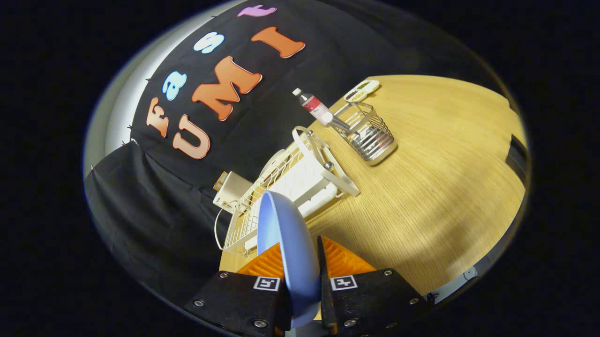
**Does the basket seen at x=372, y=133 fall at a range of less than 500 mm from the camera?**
Yep.

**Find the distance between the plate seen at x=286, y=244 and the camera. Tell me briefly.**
Estimated at 95 mm.

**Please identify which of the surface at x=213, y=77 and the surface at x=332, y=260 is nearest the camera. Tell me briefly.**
That would be the surface at x=332, y=260.

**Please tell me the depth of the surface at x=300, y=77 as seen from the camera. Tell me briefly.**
618 mm, roughly.

